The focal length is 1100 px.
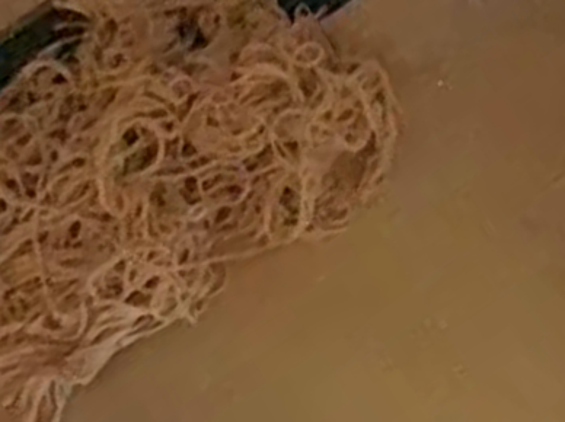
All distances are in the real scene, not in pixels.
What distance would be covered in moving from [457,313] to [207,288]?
6.05 inches

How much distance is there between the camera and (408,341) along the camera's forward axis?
0.671m

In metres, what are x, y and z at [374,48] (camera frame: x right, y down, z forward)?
(0.059, -0.104, 0.700)

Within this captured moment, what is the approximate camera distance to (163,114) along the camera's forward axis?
64.3 cm

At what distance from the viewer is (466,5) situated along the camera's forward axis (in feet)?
2.232

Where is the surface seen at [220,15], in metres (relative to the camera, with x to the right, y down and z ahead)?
(-0.040, -0.126, 0.707)

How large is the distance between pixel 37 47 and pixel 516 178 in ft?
1.068

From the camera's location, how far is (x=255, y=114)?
2.093 feet

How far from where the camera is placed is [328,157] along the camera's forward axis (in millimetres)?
643

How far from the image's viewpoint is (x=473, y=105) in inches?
26.95

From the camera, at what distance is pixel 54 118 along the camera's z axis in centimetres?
67.0

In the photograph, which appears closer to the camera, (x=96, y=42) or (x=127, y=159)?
(x=127, y=159)

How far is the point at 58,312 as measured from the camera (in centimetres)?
62.4

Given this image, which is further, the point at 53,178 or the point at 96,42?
the point at 96,42

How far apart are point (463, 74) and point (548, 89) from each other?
5.3 cm

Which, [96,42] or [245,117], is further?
[96,42]

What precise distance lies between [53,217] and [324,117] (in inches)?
6.56

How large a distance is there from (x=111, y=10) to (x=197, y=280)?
0.687 feet

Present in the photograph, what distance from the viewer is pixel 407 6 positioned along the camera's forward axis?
69.8cm

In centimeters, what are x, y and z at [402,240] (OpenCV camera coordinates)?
(7.5, 1.9, 68.2)

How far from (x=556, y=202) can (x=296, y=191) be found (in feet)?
0.525
